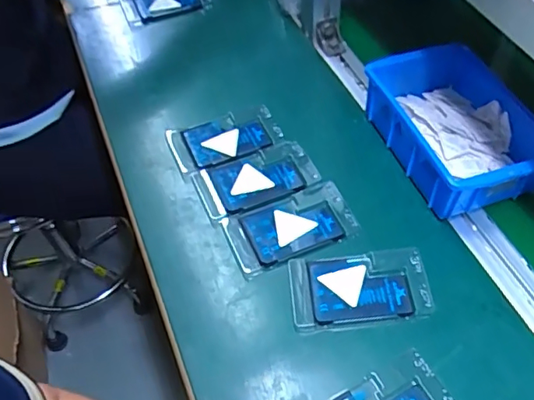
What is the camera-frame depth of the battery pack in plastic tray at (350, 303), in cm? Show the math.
Edge pixels: (291, 298), (429, 284)
Physical span across the view ≈ 13.0 cm
Span in the image = √((429 − 291)² + (298 − 284)²) = 139 px
Focal length ≈ 520 px
Depth = focal length × physical span ÷ span in the image = 520 × 13.0 ÷ 139 = 48.6 cm
